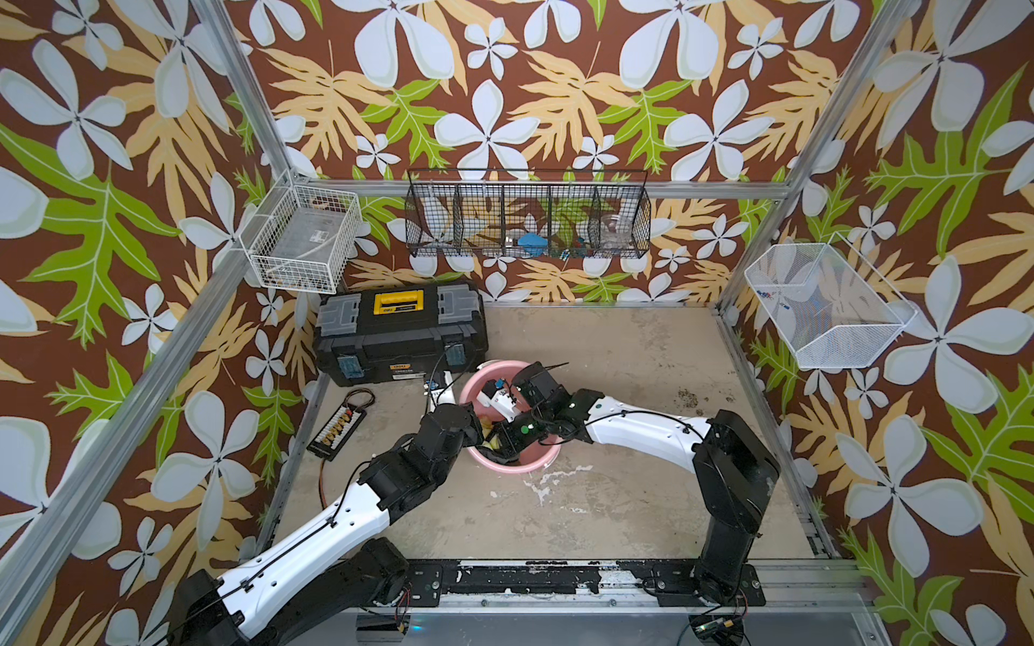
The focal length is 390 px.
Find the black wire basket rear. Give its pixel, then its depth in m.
(504, 212), 0.989 m
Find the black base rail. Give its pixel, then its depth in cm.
(676, 582), 75.7 cm
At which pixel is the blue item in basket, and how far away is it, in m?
(532, 243), 0.962 m
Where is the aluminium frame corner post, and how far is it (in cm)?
(837, 113), 81.2 cm
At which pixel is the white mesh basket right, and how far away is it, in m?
(833, 309), 0.829 m
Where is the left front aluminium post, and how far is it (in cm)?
(106, 449), 49.4 cm
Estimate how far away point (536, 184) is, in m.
0.935
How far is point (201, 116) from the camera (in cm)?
69.1
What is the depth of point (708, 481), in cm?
47.2
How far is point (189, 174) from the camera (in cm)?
66.0
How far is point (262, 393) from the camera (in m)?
0.850
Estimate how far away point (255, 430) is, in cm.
83.4
